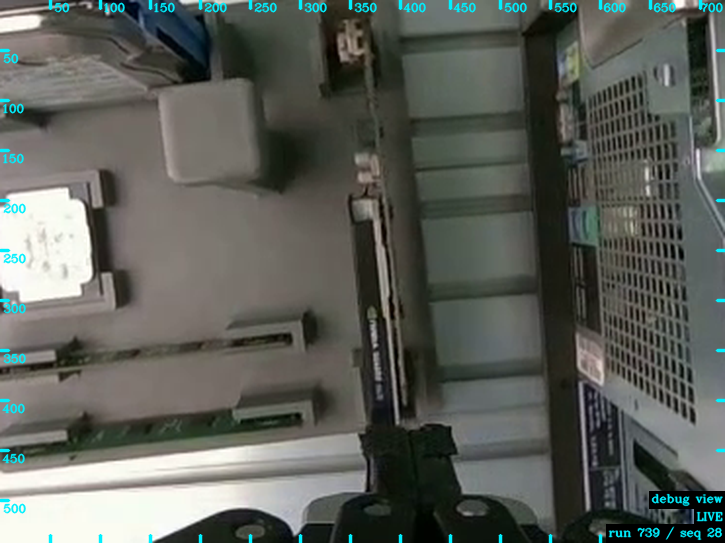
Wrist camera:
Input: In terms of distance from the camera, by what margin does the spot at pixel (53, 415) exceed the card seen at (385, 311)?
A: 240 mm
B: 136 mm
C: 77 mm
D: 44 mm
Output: C
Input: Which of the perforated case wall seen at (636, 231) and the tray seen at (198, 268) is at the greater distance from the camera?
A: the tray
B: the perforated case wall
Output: A
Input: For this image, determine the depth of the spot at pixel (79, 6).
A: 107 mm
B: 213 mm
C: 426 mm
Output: B
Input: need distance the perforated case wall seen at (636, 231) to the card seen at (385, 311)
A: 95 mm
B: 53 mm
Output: A
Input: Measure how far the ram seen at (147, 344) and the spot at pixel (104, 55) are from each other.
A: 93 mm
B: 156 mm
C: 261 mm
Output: B
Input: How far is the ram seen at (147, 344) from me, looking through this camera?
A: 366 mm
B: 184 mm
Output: A
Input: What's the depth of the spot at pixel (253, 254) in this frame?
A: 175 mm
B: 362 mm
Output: B
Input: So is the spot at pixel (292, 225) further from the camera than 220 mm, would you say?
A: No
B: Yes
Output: B
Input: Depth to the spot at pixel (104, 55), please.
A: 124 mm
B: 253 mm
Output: B
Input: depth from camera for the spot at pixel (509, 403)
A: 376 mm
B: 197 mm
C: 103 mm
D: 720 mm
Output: A
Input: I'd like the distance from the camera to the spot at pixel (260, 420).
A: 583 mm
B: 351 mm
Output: B
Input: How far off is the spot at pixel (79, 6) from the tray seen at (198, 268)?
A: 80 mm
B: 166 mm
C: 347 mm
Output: B
